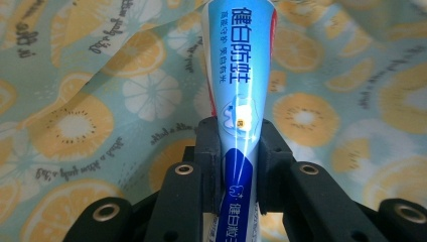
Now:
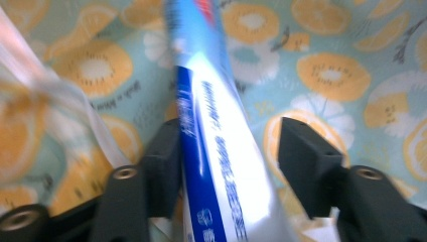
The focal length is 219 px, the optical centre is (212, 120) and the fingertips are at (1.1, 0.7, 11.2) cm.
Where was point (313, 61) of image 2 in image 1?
[288, 103]
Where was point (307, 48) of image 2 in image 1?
[283, 88]
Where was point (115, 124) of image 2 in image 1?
[101, 188]
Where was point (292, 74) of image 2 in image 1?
[269, 117]
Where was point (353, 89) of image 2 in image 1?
[324, 132]
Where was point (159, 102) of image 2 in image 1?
[142, 159]
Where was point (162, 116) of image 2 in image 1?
[146, 176]
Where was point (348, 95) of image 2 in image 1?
[319, 139]
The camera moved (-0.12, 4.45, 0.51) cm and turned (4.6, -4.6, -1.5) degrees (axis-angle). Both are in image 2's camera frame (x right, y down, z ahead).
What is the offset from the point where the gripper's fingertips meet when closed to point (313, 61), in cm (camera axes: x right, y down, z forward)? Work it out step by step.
In image 1: (288, 103)
Lens distortion: small
With the camera's turn undone = (288, 103) rotated by (-4.6, 4.6, 1.5) degrees = (308, 123)
Parallax in y = 123 - 61 = 62 px
Pixels from centre = 123 - 120 = 3 px
Depth = (focal length * move down - pixels from centre * move ahead) / parallax = (219 * 4.45 - 3 * 0.51) / 62 = (974.55 - 1.53) / 62 = 973.02 / 62 = 15.7 cm
Right of the camera = (x - centre x) * depth / focal length = (313 - 212) * 15.7 / 219 = 7.2 cm
Down from the camera = (y - centre y) * depth / focal length = (61 - 120) * 15.7 / 219 = -4.2 cm
From the fingertips = (right, down, depth) - fingertips = (7.2, -4.2, 15.7) - (1.1, 0.7, 11.2) = (6.1, -4.9, 4.5) cm
Between the fingers? no
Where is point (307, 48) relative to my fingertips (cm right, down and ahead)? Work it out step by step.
In image 1: (283, 88)
Lens distortion: small
With the camera's turn undone = (283, 88) rotated by (-4.6, 4.6, 1.5) degrees = (303, 107)
Parallax in y = 107 - 48 = 59 px
Pixels from centre = 107 - 120 = -13 px
Depth = (focal length * move down - pixels from centre * move ahead) / parallax = (219 * 4.45 - (-13) * 0.51) / 59 = (974.55 - (-6.63)) / 59 = 981.18 / 59 = 16.6 cm
Right of the camera = (x - centre x) * depth / focal length = (307 - 212) * 16.6 / 219 = 7.2 cm
Down from the camera = (y - centre y) * depth / focal length = (48 - 120) * 16.6 / 219 = -5.5 cm
From the fingertips = (right, down, depth) - fingertips = (7.2, -5.5, 16.6) - (1.1, 0.7, 11.2) = (6.1, -6.2, 5.4) cm
Between the fingers? no
